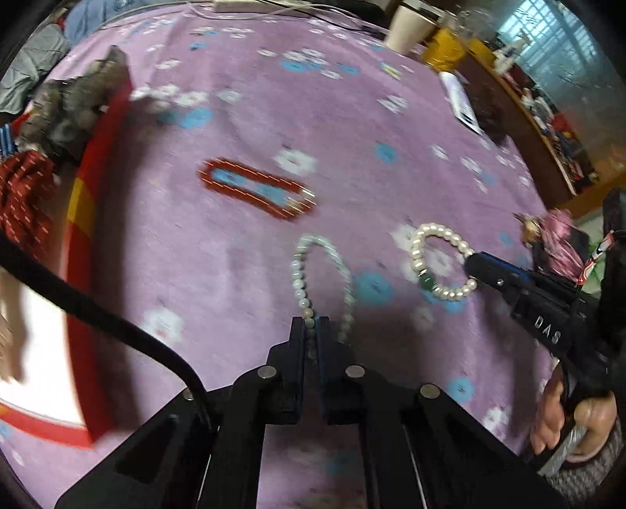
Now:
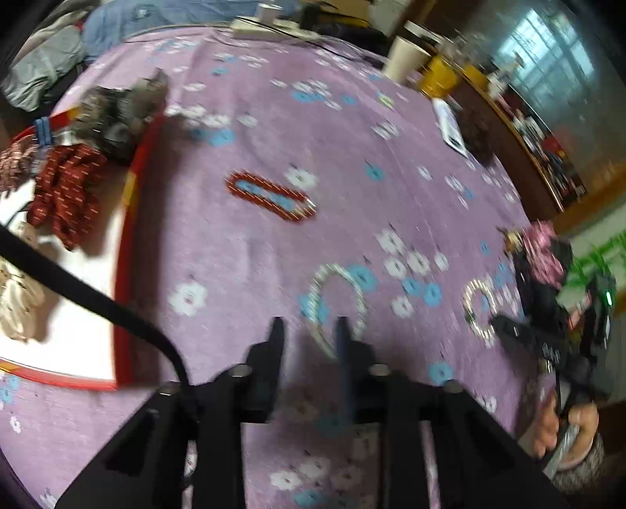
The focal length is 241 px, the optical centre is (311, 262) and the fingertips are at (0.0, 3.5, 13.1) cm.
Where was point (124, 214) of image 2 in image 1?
[69, 232]
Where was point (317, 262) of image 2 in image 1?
[319, 272]
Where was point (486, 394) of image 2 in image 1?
[504, 403]
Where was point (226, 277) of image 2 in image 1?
[204, 301]
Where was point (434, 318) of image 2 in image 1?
[455, 327]
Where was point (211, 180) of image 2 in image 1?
[181, 172]
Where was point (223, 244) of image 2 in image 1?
[198, 257]
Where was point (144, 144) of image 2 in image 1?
[96, 139]
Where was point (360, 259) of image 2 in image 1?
[373, 265]
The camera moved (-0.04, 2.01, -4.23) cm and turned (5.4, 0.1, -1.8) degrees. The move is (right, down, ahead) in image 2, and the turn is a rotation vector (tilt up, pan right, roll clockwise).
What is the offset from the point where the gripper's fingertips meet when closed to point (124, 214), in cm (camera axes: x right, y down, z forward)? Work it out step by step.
Match in image 1: (69, 232)
Lens distortion: too large to triangulate
Depth ≈ 11.6 cm
Right of the camera ≈ -11.8 cm
Down from the camera ≈ -3.0 cm
From the fingertips = (right, down, depth) - fingertips = (-11.8, -3.0, 11.6) - (0.0, 3.5, 13.1) = (-11.8, -6.5, -1.5) cm
Is that point where the fingertips would close? no
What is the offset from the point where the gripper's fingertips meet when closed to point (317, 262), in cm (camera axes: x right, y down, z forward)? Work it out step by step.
Match in image 1: (319, 272)
Lens distortion: small
Corrected for the turn = (319, 272) rotated by (-5.4, -0.1, 1.8) degrees = (318, 295)
Disparity in y = 295 - 262 = 33 px
Pixels from centre = 295 - 262 = 33 px
Depth = (focal length · move down - pixels from centre · move ahead) / disparity = (241 · 2.01 - 33 · (-4.23)) / 33 = (484.41 - (-139.59)) / 33 = 624 / 33 = 18.9 cm
Right of the camera = (x - centre x) · depth / focal length = (317 - 311) · 18.9 / 241 = 0.5 cm
Down from the camera = (y - centre y) · depth / focal length = (262 - 262) · 18.9 / 241 = 0.0 cm
From the fingertips = (right, down, depth) - fingertips = (0.5, 0.0, 18.9) - (0.0, 3.5, 13.1) = (0.5, -3.5, 5.8) cm
Is that point where the fingertips would close? no
